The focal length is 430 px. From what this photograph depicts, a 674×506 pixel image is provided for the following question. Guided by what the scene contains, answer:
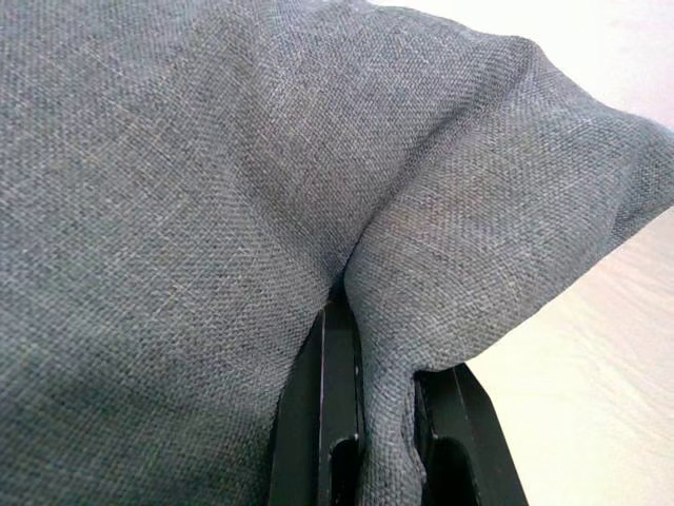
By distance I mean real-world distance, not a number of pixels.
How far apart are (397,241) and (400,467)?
37mm

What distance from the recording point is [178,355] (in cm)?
6.5

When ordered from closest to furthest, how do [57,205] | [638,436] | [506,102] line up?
[57,205] < [506,102] < [638,436]

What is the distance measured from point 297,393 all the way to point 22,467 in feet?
0.121

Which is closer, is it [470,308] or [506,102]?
[470,308]

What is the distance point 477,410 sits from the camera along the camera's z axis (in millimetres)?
63

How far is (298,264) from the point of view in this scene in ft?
0.278

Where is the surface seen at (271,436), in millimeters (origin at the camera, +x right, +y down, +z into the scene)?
(-11, 30, 70)

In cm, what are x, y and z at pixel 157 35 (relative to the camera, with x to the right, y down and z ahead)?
(-3.0, -3.6, 7.2)

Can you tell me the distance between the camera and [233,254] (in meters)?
0.073

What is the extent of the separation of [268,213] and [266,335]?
0.023m

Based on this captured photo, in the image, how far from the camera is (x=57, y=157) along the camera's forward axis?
2.47 inches

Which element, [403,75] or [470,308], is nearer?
[470,308]

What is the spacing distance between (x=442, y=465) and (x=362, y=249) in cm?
4.1

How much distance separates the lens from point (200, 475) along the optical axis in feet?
0.223

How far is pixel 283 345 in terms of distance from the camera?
0.261ft

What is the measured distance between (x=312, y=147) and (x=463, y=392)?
0.170ft

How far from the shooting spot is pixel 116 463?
0.204 feet

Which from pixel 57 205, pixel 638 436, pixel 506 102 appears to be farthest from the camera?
pixel 638 436

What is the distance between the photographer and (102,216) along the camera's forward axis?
63 mm

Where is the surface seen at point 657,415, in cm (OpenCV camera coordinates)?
(33.8, 17.3, 45.2)

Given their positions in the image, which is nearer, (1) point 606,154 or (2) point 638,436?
(1) point 606,154
